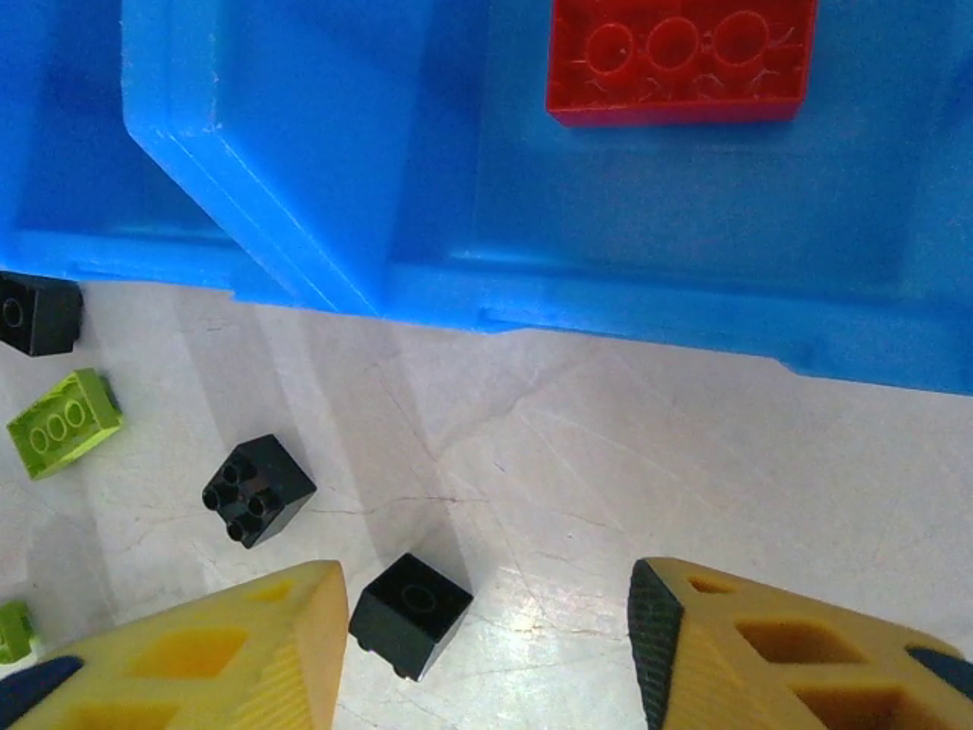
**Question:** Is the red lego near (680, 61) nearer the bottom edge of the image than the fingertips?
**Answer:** no

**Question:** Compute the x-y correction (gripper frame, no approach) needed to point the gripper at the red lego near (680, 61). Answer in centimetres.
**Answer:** 5.0 centimetres right, 7.6 centimetres up

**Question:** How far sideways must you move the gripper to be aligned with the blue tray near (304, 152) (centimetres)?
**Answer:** 3.7 centimetres left

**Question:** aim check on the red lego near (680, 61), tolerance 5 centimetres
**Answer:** no

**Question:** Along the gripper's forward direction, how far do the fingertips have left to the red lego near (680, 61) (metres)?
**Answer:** 0.104 metres

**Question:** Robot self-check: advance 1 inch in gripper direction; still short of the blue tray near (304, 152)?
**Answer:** yes

